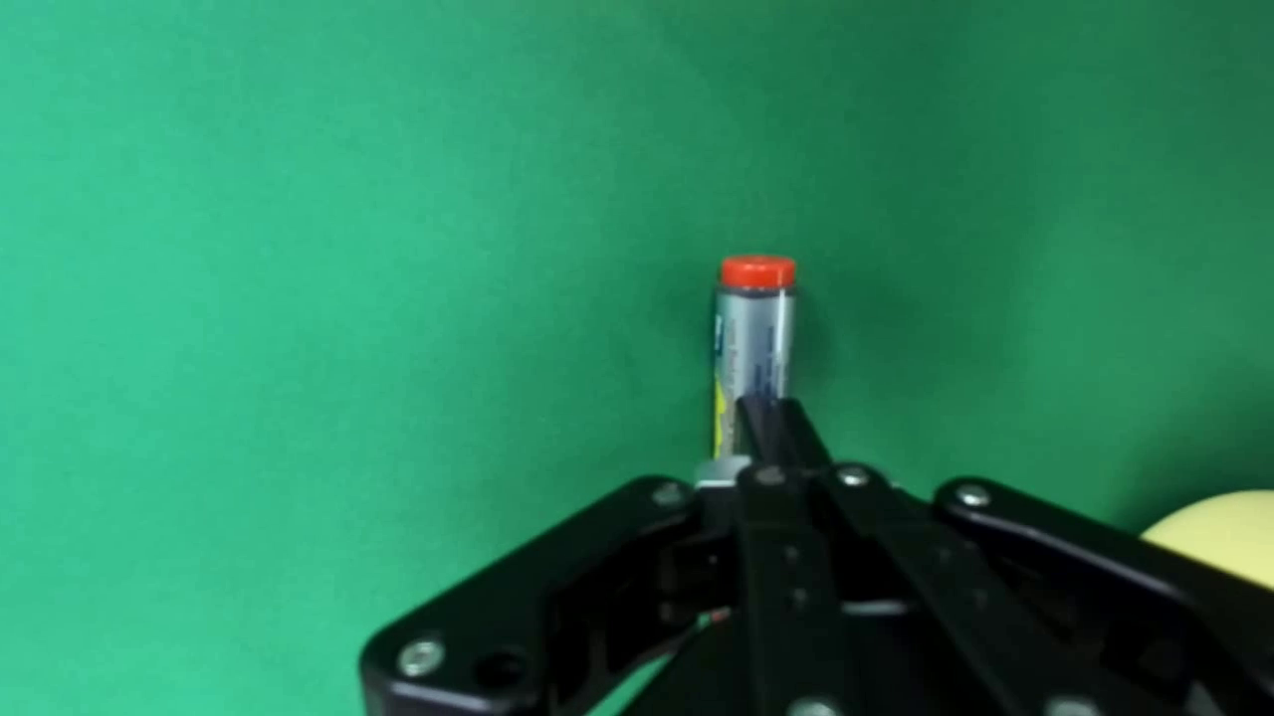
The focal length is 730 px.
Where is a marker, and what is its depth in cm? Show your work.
Position in the image: (758, 276)
Opposite edges: (714, 356), (789, 358)
Apparent size = √((789 - 714)² + (358 - 356)²) = 75 px
Actual size ≈ 1.8 cm
Distance = focal length · actual size / apparent size = 730 · 1.8 / 75 = 17.5 cm
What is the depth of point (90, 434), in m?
0.179
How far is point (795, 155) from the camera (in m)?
0.172
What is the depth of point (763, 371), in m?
0.172
